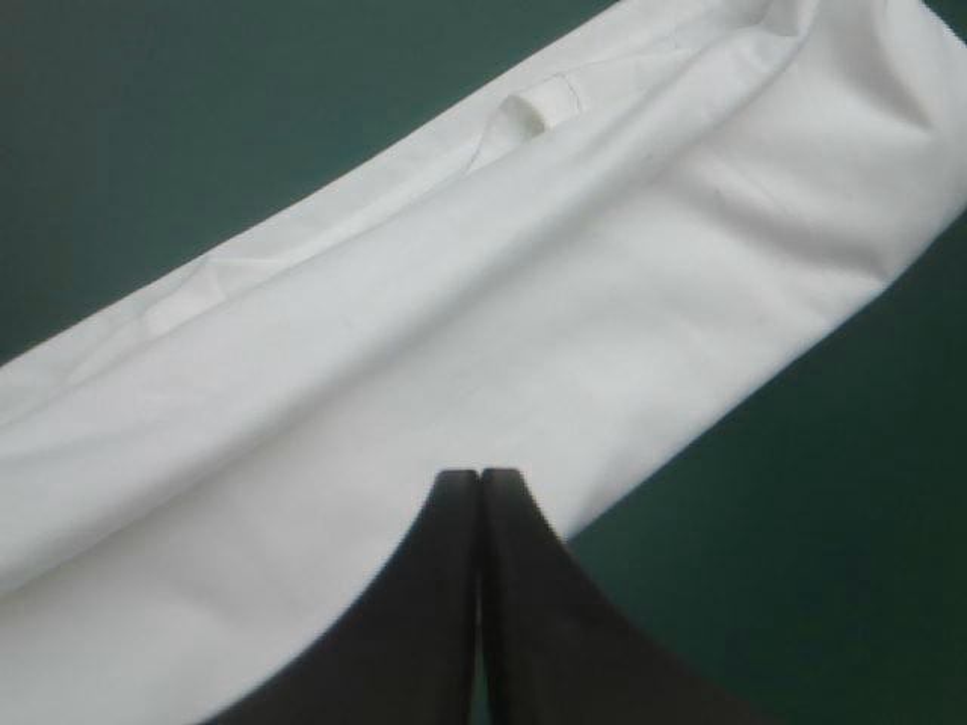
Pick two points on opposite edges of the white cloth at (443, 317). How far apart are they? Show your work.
Real span ≈ 15.4 cm
Endpoints: (356, 170), (570, 532)
Apparent span = √((570 - 356)² + (532 - 170)²) = 421 px
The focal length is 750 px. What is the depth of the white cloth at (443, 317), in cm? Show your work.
Depth = focal length · real span / apparent span = 750 · 15.4 / 421 = 27.4 cm
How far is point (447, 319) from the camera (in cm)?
27.3
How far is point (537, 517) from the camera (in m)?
0.10
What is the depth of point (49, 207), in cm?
24.6
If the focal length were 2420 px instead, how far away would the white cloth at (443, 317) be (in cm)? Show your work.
Depth = focal length · real span / apparent span = 2420 · 15.4 / 421 = 88.5 cm
